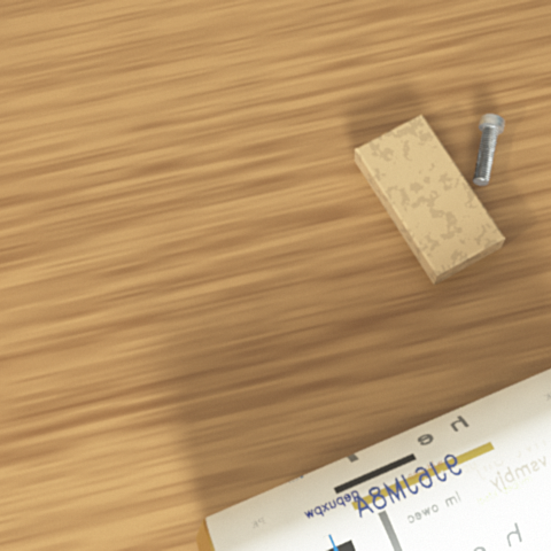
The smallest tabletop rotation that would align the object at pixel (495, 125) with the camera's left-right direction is 76 degrees.
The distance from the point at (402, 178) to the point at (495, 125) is 42 millimeters.
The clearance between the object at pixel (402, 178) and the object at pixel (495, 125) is 4 millimeters.
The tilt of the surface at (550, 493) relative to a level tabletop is 25 degrees.
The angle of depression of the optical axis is 71 degrees.
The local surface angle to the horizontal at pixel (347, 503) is 24 degrees.
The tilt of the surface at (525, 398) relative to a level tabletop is 46 degrees.
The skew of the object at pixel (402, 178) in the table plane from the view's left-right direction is 61 degrees.
